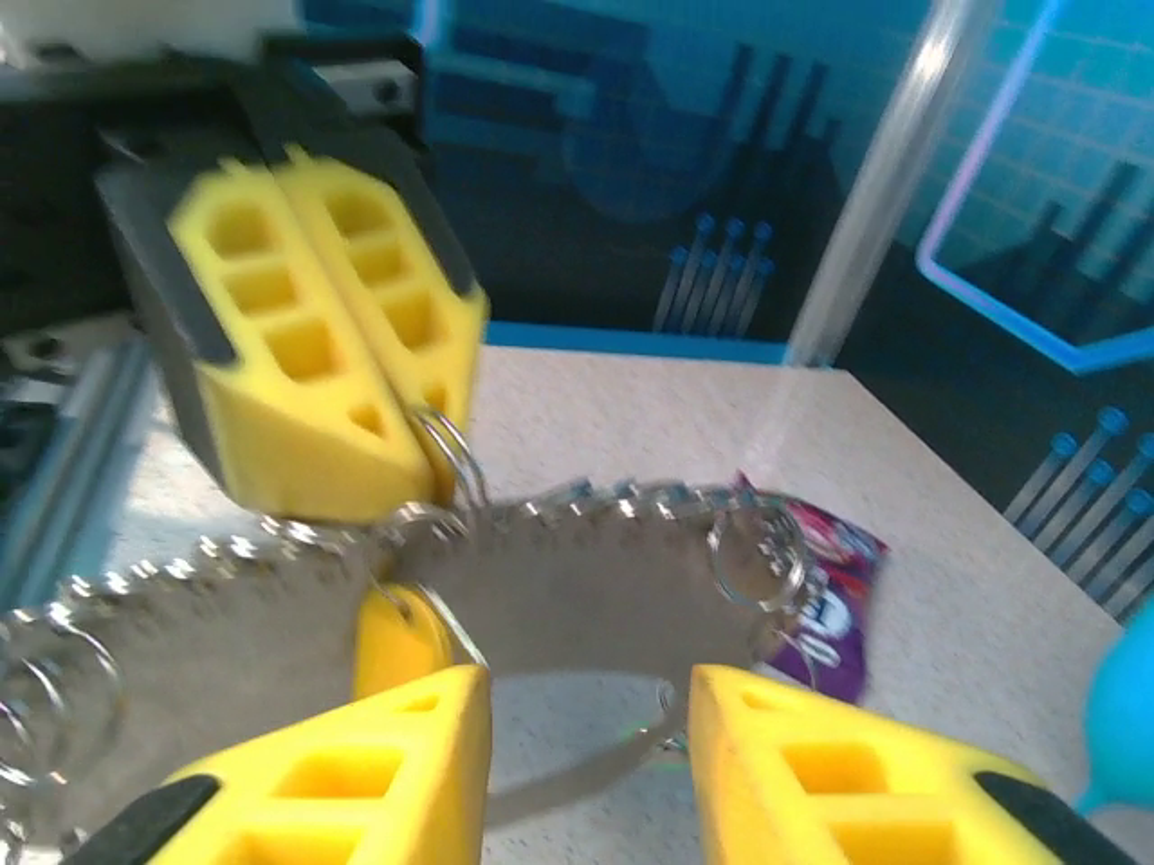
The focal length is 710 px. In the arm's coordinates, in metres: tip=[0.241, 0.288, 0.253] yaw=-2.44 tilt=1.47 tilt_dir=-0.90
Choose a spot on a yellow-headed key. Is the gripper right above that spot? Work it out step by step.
Yellow-headed key: pixel (401, 635)
Spot straight below the gripper: below the image
Offset right in the image ≈ -0.027 m
Offset up in the image ≈ 0.020 m
Image right, in the arm's axes = (cos(yaw), sin(yaw)) = (cos(-2.44), sin(-2.44)) = (-0.764, -0.645)
Image up, in the arm's axes = (-sin(yaw), cos(yaw)) = (0.645, -0.764)
Move = offset right × image right + offset up × image up = -0.027 × (-0.764, -0.645) + 0.020 × (0.645, -0.764) = (0.034, 0.002) m
Target = tip + move = (0.241, 0.288) + (0.034, 0.002) = (0.275, 0.290) m
Length of the move = √(0.034² + 0.002²) = 0.034 m
Lined up (within 0.02 m)? 0.034 ≥ 0.02, so no
